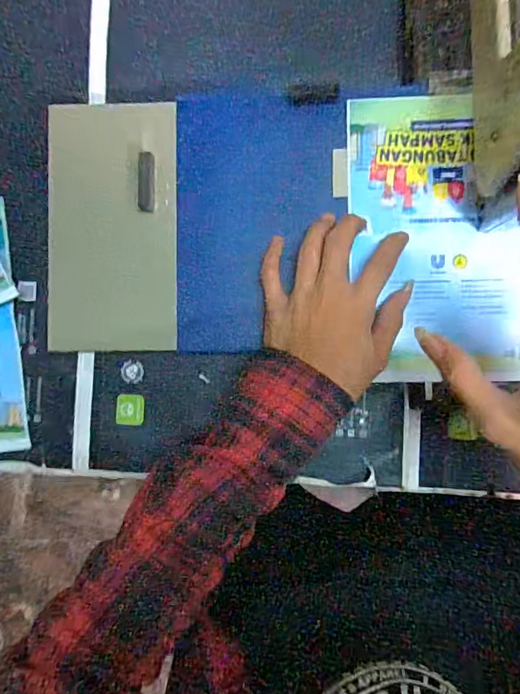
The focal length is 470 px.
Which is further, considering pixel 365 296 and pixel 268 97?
pixel 268 97

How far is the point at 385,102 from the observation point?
373mm

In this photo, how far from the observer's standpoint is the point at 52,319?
39.0 cm

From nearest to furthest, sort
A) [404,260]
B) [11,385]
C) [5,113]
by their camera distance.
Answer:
1. [404,260]
2. [11,385]
3. [5,113]

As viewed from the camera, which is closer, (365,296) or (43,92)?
(365,296)

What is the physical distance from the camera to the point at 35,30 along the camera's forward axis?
0.506 meters

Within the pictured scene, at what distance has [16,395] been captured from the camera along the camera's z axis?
0.413 meters

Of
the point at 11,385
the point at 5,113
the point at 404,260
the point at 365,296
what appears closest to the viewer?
the point at 365,296

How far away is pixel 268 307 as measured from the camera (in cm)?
35.5

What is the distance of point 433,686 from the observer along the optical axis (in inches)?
11.63

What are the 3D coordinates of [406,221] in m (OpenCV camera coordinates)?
(0.115, -0.098, 0.370)

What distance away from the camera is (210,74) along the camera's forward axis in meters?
0.391

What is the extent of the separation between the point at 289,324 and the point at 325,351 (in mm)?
33

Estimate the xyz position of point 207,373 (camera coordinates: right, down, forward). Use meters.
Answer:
(-0.041, 0.021, 0.373)

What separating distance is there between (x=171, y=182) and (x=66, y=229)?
0.307 feet

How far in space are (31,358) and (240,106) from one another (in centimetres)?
27.9

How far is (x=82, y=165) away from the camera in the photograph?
0.383 m

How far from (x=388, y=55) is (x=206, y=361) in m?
0.283

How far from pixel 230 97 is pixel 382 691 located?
1.445ft

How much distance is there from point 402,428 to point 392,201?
0.184 m

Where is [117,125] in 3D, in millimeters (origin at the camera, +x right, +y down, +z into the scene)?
(-116, -180, 384)

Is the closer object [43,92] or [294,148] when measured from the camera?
[294,148]

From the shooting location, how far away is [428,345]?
0.272 metres
